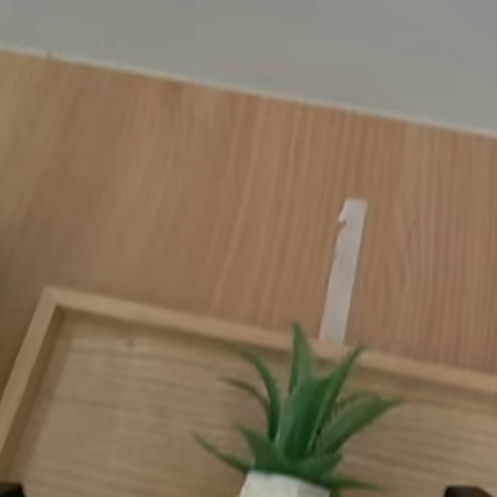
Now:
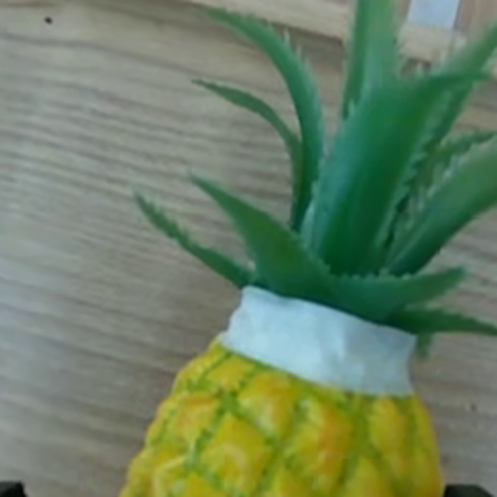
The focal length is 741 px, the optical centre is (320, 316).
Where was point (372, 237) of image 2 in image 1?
[306, 444]
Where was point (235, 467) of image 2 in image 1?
out of view
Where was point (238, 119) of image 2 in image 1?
[234, 391]
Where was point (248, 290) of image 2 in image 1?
[250, 472]
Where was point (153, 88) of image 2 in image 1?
[187, 377]
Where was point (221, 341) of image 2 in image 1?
out of view
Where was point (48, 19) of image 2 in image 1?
[129, 343]
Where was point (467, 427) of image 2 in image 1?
out of view
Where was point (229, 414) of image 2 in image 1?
out of view
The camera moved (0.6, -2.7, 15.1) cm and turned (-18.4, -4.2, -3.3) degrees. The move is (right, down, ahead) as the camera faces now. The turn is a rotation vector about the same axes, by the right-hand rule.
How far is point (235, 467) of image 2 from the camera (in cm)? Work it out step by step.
In image 1: out of view, so can't triangulate
Depth by eye ~ 11.1 cm
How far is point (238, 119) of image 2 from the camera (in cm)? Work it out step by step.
In image 1: (234, 391)
Lens distortion: small
Corrected for the turn = (234, 391) rotated by (18.4, 4.2, 3.3) degrees = (291, 147)
Disparity in x = 291 - 238 = 53 px
Pixels from centre = 291 - 320 = -29 px
Depth = (focal length * move right - pixels from centre * move ahead) / disparity = (741 * 0.6 - (-29) * 15.1) / 53 = (444.6 - (-437.9)) / 53 = 882.5 / 53 = 16.7 cm
